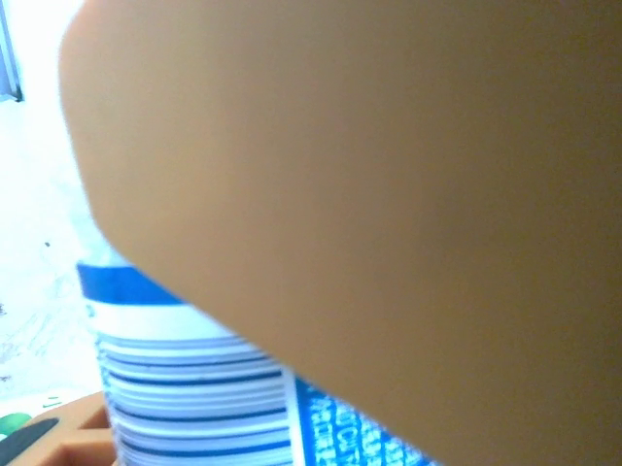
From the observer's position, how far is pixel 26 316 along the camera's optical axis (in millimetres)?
379

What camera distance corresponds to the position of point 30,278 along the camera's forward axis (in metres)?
0.41

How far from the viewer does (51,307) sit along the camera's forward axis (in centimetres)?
39.3

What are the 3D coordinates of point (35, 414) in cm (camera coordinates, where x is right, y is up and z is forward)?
(-20.8, -14.1, 28.7)

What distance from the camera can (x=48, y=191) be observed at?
49.7 centimetres

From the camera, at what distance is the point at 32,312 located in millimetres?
384

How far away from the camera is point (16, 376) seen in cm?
34.0

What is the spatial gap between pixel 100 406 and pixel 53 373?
14.25 inches

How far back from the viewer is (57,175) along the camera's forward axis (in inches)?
20.60

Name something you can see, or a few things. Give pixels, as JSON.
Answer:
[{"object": "blue-and-white striped label", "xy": [194, 389]}]

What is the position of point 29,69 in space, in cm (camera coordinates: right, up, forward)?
(-46.6, 27.1, 62.9)

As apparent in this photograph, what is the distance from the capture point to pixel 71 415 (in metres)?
0.07
